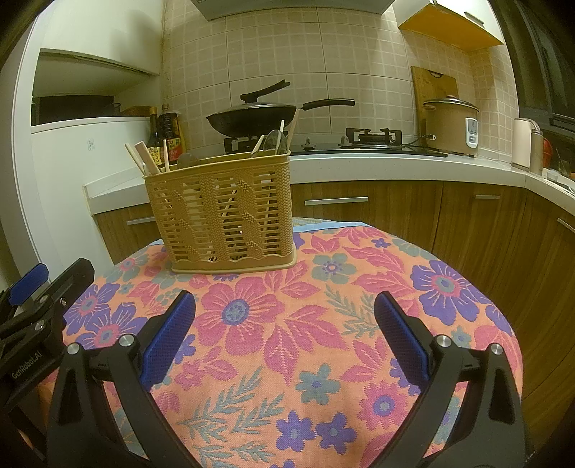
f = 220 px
Tell me how far it is between the surface at <164, 67> and the cutting board @ <433, 90>. (Use "null" if it's out of view.)
54.9 inches
How far back from the lens is the flowered cloth @ <306, 342>? (Use "null" if it's out of view.)
7.2 inches
Check whether the camera can see a tan woven-plastic utensil basket.
Yes
What's the z-distance of the surface at <152, 81> from the camera?
30.3 inches
What is the distance between the camera and the surface at <396, 192>?
18.5 inches
